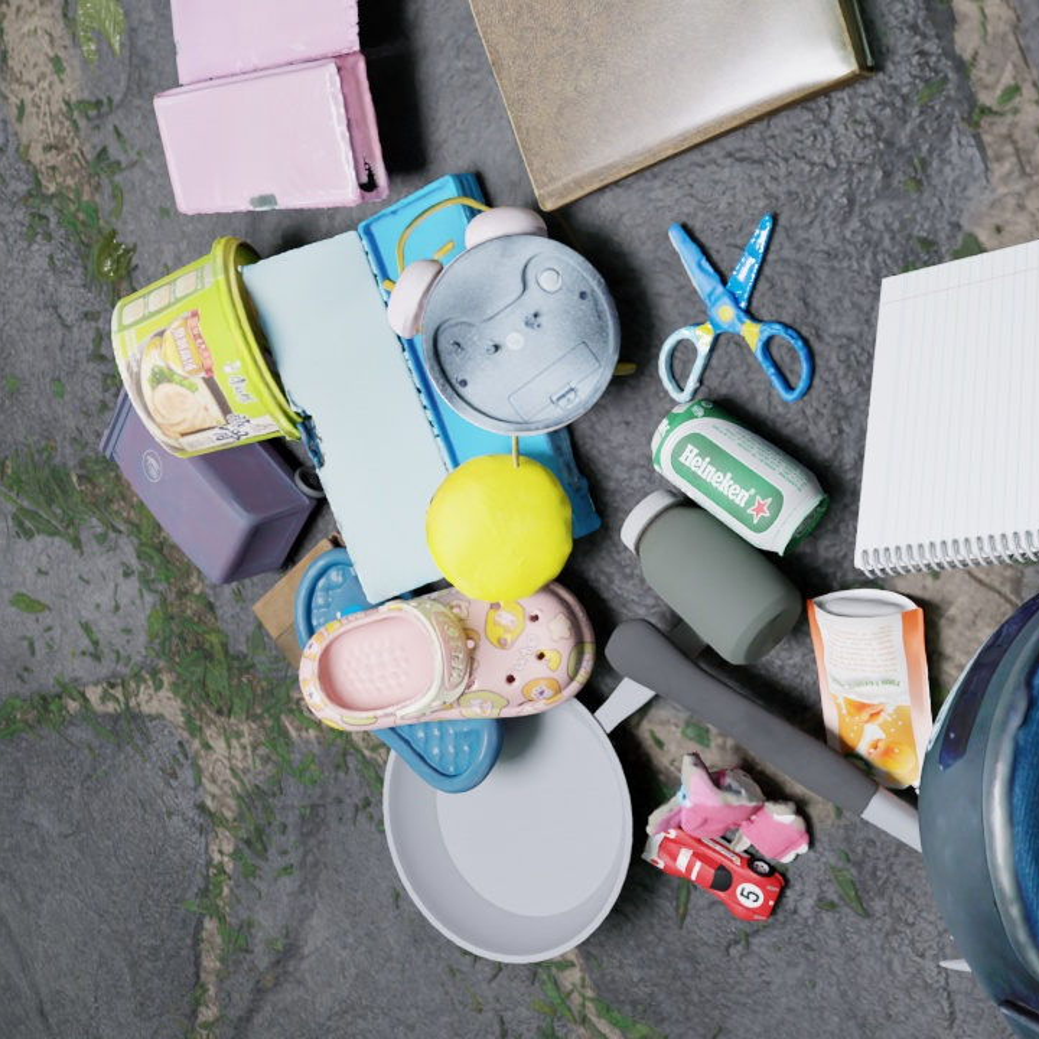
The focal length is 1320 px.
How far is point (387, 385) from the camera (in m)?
0.843
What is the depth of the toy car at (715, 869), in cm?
87.4
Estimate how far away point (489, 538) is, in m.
0.806
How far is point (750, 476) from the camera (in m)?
0.744
